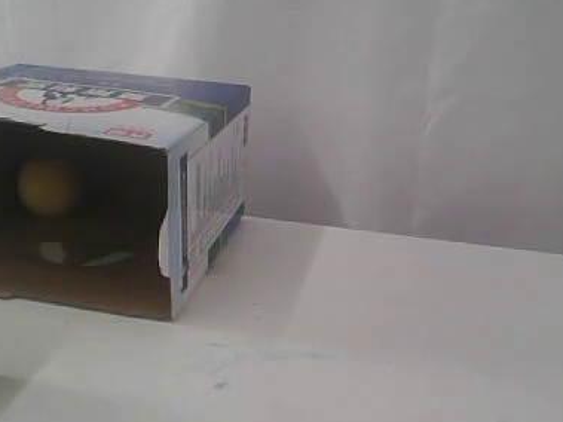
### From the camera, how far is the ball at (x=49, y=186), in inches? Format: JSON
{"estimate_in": 28.0}

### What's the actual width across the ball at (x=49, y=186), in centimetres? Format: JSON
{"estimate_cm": 5.7}

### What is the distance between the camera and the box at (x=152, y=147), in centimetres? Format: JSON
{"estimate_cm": 49.0}

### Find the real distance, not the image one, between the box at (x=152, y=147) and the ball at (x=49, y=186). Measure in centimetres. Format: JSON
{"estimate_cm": 25.7}

